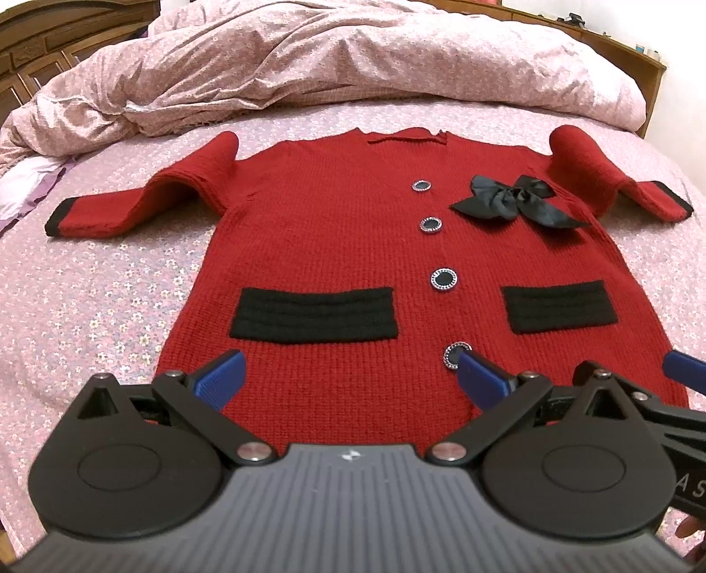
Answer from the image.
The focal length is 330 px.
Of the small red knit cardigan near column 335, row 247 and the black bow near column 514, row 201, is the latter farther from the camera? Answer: Yes
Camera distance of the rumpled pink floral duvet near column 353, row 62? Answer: About 53.0cm
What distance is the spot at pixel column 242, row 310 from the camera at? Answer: About 24.9cm
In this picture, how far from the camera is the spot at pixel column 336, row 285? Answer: About 26.7cm
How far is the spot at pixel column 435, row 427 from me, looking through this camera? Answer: About 18.7cm
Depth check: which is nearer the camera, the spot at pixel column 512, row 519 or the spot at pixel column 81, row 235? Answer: The spot at pixel column 512, row 519
